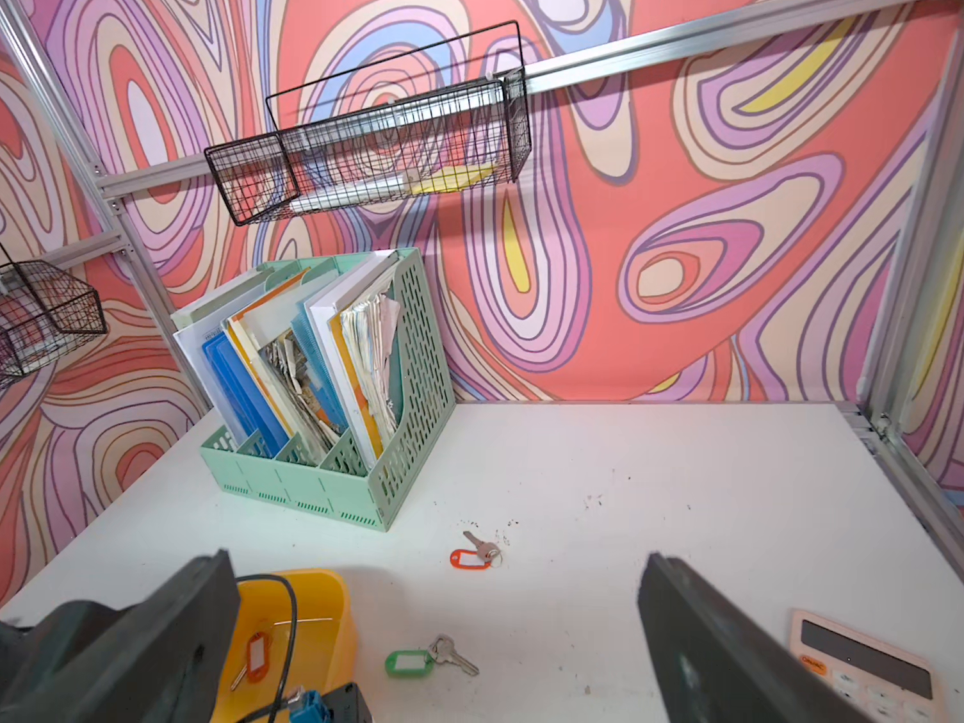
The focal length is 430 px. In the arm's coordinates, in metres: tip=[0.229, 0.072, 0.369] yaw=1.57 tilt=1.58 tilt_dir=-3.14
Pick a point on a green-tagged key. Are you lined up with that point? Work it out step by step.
Green-tagged key: pixel (407, 663)
Going straight down, the gripper lands: below the image
Error right in the image ~ -0.109 m
Error up in the image ~ 0.187 m
Image right, in the arm's axes = (cos(yaw), sin(yaw)) = (cos(1.57), sin(1.57)) = (0.001, 1.000)
Image up, in the arm's axes = (-sin(yaw), cos(yaw)) = (-1.000, 0.001)
Move = error right * image right + error up * image up = -0.109 * (0.001, 1.000) + 0.187 * (-1.000, 0.001) = (-0.187, -0.109) m
New position = tip + move = (0.229, 0.072) + (-0.187, -0.109) = (0.042, -0.037) m
Length of the move = sqrt((-0.187)**2 + (-0.109)**2) = 0.216 m
Lined up (within 0.02 m)? 0.216 >= 0.02, so no
